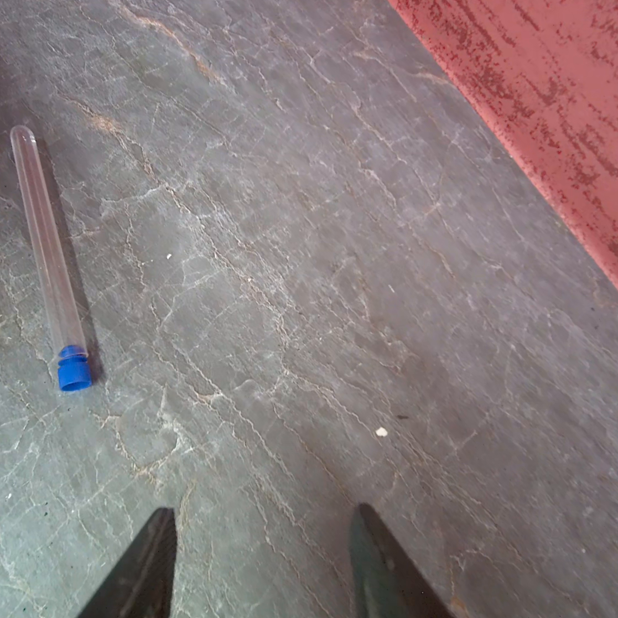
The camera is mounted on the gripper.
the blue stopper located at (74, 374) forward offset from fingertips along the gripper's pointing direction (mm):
97
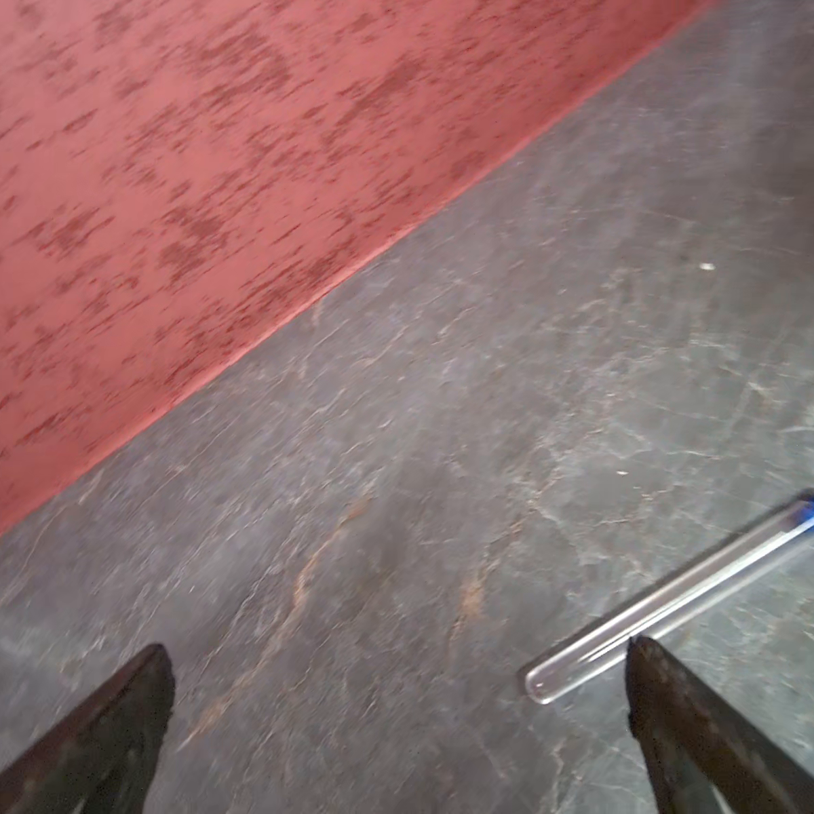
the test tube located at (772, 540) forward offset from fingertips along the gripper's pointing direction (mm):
96
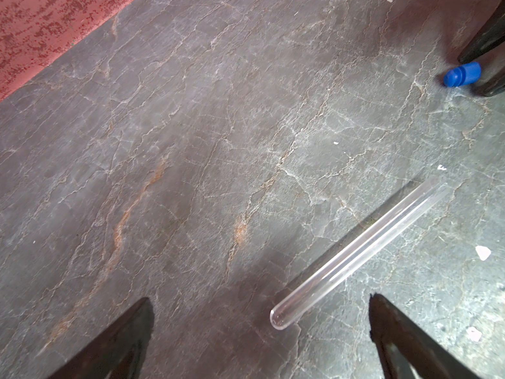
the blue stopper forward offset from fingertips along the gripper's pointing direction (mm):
133
